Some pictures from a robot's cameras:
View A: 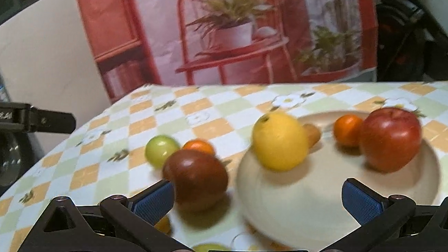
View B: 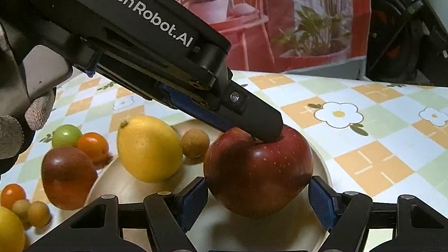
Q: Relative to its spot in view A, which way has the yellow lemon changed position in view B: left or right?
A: left
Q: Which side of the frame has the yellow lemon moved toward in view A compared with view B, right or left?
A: right
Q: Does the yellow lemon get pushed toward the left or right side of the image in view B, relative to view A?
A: left
